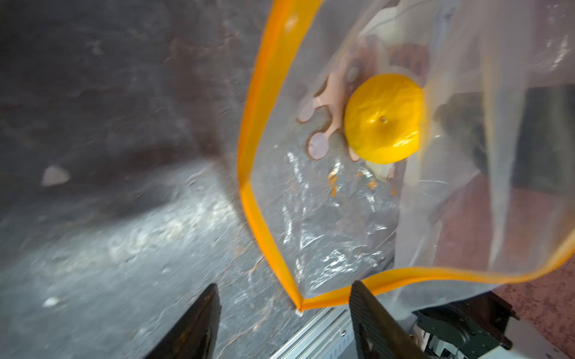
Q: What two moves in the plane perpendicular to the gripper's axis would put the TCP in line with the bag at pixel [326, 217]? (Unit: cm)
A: Right: 4.8 cm, then down: 5.5 cm.
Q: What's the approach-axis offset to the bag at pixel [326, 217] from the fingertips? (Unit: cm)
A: About 12.7 cm.
